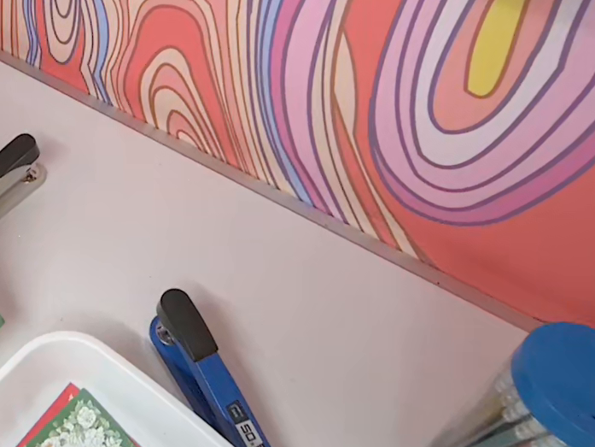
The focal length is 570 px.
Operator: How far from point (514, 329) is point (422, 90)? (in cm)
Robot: 23 cm.
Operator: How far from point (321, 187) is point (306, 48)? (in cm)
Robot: 16 cm.
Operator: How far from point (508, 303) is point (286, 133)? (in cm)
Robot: 28 cm.
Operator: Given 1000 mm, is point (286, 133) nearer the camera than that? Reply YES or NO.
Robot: YES.
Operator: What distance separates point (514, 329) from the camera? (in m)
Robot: 0.68 m.
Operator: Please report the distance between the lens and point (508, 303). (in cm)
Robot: 73 cm.
